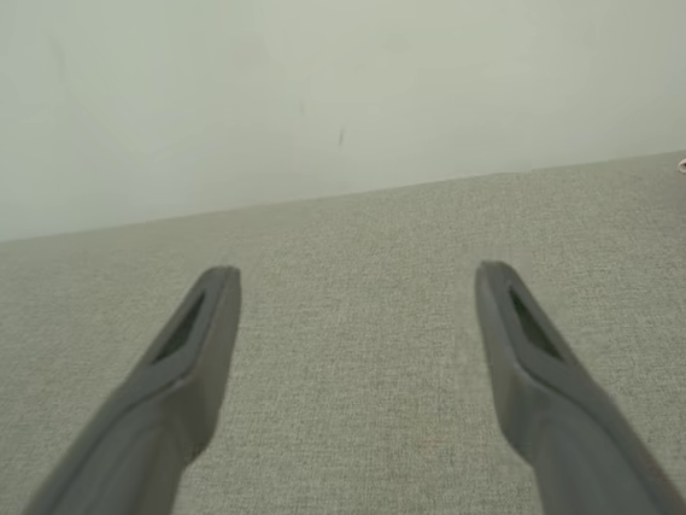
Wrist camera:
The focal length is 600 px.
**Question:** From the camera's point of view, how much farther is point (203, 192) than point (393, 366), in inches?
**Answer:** 15.4

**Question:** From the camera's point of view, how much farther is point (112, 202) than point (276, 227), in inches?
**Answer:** 10.1

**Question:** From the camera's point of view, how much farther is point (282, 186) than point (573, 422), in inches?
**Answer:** 22.1

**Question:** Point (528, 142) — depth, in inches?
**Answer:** 22.3

